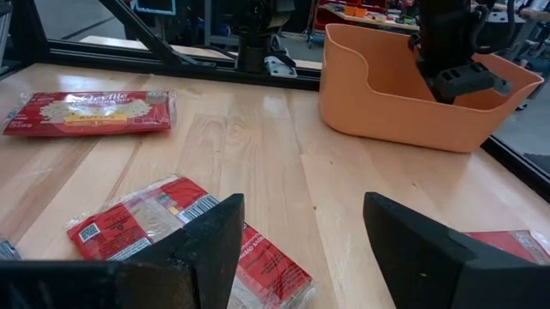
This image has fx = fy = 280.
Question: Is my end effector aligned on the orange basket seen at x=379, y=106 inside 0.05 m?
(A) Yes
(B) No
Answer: B

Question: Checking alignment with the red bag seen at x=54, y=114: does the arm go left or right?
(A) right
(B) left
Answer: B

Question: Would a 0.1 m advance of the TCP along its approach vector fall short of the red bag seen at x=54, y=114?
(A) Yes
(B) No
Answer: A

